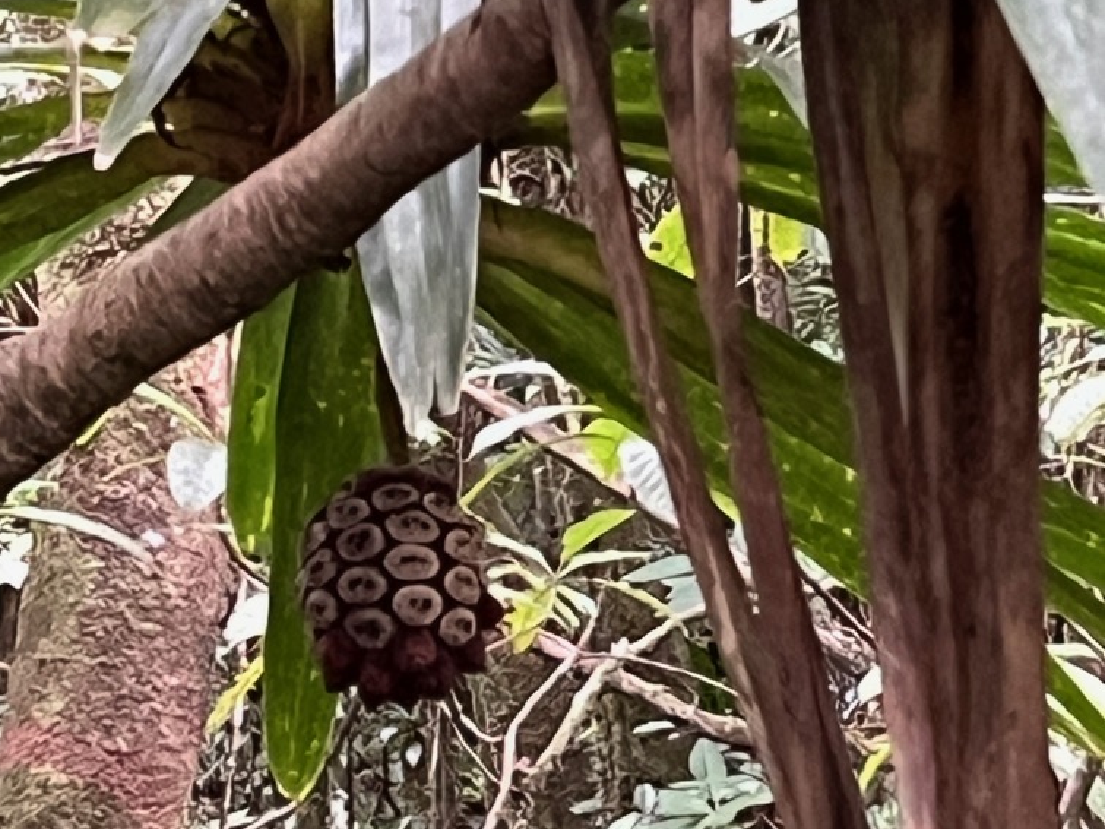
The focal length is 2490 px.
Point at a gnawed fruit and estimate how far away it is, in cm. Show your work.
Location: (396, 588)
Edges: (385, 465), (405, 703)
Size in the image = √((405 − 385)² + (703 − 465)²) = 239 px
Physical size ≈ 10.9 cm
Depth = focal length × physical size ÷ size in the image = 2490 × 10.9 ÷ 239 = 113.6 cm
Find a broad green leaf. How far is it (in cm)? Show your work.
Location: (301, 486)
Edges: (287, 791), (333, 275)
Size in the image = √((333 − 287)² + (791 − 275)²) = 518 px
Physical size ≈ 27.5 cm
Depth = focal length × physical size ÷ size in the image = 2490 × 27.5 ÷ 518 = 132.2 cm
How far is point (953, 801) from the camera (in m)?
0.784
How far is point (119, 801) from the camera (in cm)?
168.0
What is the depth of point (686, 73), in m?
0.813
